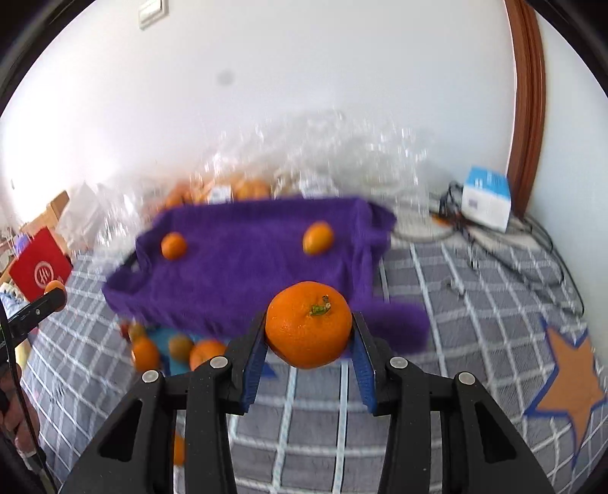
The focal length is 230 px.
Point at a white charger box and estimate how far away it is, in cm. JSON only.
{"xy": [486, 196], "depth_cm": 27.7}
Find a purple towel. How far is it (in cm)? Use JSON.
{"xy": [243, 254], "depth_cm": 29.2}
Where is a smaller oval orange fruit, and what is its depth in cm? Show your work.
Position in the image: (317, 239)
Opposite edges: (318, 221), (318, 254)
Apparent span = 254 - 221 = 33 px
Real span ≈ 4.0 cm
Depth = focal length × real span / apparent span = 230 × 4.0 / 33 = 27.9 cm
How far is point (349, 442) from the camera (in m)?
0.129
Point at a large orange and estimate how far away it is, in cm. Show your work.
Position in the image: (309, 319)
Opposite edges: (267, 314), (349, 336)
Apparent span = √((349 - 267)² + (336 - 314)²) = 85 px
Real span ≈ 3.8 cm
Depth = focal length × real span / apparent span = 230 × 3.8 / 85 = 10.3 cm
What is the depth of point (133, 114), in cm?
38.2
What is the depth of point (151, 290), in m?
0.255
